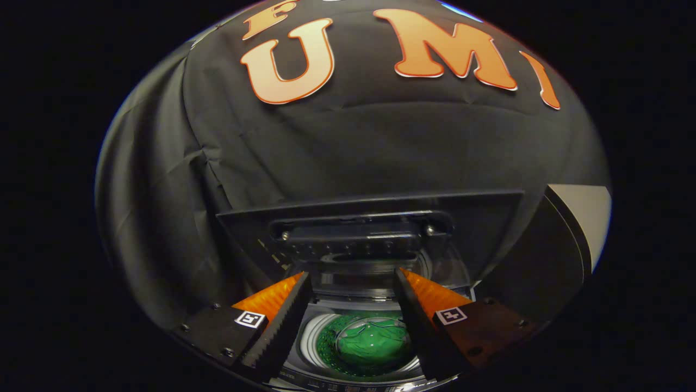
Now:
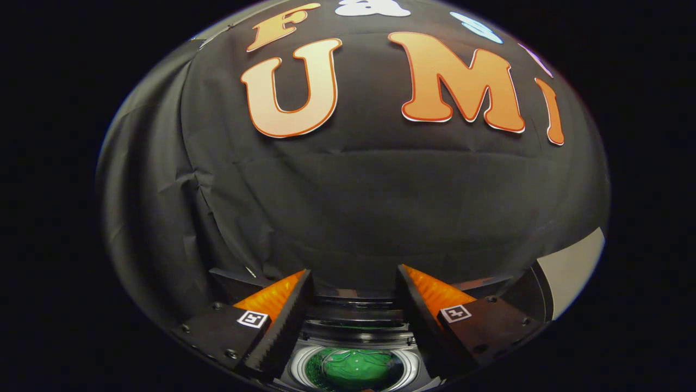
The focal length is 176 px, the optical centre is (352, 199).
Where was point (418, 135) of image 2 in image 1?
[414, 88]
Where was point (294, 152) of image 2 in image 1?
[298, 114]
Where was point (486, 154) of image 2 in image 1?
[483, 106]
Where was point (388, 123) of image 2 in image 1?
[384, 80]
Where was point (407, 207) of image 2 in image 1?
[412, 158]
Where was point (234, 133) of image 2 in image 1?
[239, 107]
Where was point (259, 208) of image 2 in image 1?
[268, 175]
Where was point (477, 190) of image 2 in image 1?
[479, 141]
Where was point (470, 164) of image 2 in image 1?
[468, 115]
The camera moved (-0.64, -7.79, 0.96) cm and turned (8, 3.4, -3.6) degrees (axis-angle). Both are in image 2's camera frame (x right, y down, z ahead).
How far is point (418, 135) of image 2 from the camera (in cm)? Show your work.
Same point in image 1: (414, 88)
Lens distortion: too large to triangulate
Depth ≈ 35.2 cm
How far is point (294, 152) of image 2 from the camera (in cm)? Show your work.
Same point in image 1: (298, 114)
Lens distortion: too large to triangulate
Depth ≈ 43.7 cm
